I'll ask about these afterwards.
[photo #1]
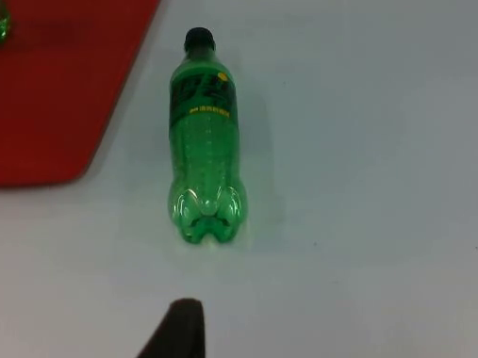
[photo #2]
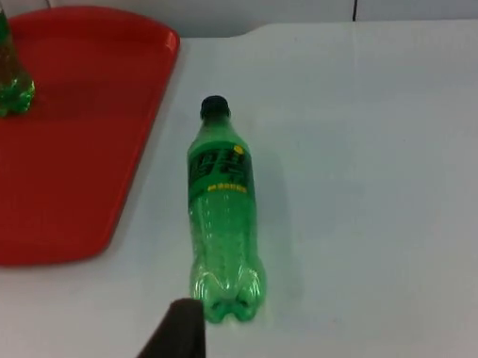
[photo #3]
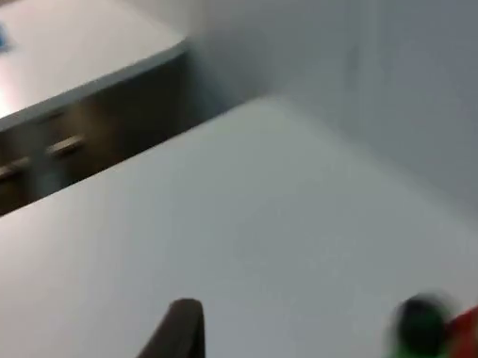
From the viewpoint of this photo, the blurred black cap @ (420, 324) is thirty-two centimetres away.
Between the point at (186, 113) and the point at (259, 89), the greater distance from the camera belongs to the point at (186, 113).
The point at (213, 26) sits one hundred twelve centimetres from the camera.
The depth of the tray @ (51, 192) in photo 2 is fifty-seven centimetres.
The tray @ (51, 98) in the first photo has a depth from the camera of fifty-seven centimetres.
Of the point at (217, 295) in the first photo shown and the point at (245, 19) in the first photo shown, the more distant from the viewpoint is the point at (245, 19) in the first photo shown.
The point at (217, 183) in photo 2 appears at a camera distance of fifty centimetres.
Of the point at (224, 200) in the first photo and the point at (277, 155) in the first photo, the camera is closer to the point at (224, 200) in the first photo.
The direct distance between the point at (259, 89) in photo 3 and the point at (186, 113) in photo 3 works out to thirty-five centimetres.
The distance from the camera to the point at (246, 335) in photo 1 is forty-one centimetres.
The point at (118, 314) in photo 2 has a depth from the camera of forty-eight centimetres.
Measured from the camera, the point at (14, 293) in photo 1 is forty-three centimetres away.
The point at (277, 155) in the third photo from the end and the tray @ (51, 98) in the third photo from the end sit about twenty-four centimetres from each other.
